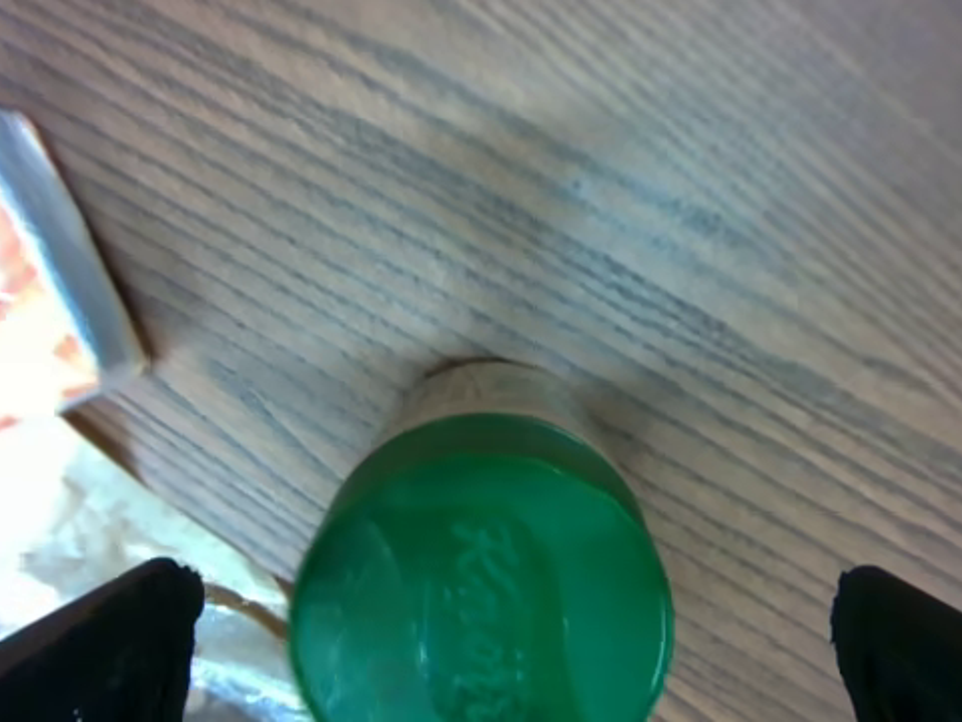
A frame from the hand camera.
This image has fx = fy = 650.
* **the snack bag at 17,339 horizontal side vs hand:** left
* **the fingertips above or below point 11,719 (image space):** above
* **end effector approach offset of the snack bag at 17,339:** 0.067 metres
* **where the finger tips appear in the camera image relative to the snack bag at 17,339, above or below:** below
